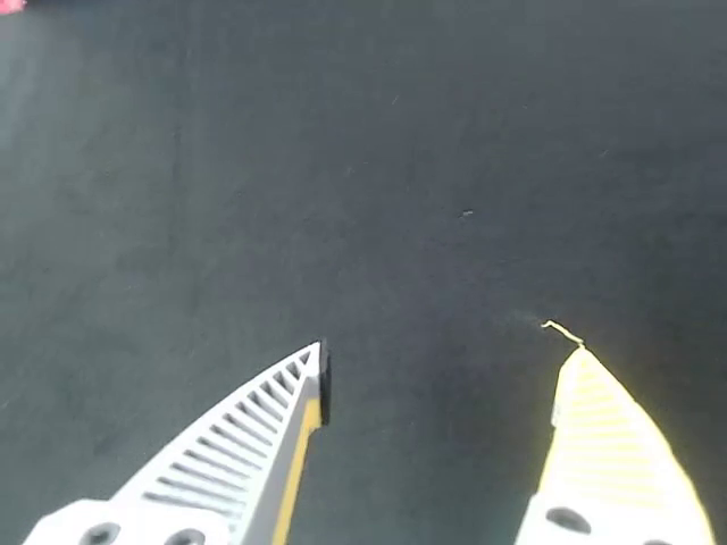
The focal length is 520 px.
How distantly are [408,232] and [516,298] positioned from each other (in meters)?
0.057

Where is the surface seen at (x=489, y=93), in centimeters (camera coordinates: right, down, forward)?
(7.4, -9.3, 27.9)

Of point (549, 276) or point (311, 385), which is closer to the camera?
point (311, 385)

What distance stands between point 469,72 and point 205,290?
0.186 meters

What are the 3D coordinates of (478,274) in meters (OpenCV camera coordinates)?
(0.056, 0.003, 0.225)

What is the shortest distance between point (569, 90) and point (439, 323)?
0.151 m

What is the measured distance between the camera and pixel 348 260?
0.238m

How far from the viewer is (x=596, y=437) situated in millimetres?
96

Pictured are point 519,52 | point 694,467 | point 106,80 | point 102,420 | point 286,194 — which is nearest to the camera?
point 694,467

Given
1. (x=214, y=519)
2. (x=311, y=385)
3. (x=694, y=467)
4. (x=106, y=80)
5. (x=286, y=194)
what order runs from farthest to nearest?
(x=106, y=80) → (x=286, y=194) → (x=694, y=467) → (x=311, y=385) → (x=214, y=519)

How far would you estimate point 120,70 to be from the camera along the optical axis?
1.095 feet

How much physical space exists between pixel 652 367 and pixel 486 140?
13.1 cm

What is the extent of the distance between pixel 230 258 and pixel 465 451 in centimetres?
13.6

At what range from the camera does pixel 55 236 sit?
0.886ft

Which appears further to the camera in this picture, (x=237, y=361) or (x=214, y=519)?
(x=237, y=361)

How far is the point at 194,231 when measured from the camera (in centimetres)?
25.9

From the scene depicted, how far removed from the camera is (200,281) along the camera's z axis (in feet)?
0.799

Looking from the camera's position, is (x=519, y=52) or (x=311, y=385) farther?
(x=519, y=52)

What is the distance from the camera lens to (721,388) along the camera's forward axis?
7.41 inches

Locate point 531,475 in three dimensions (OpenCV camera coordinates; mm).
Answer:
(63, 73, 183)

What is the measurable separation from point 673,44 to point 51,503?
1.208 ft

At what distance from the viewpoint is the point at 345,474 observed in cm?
19.1

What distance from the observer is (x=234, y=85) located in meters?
0.311
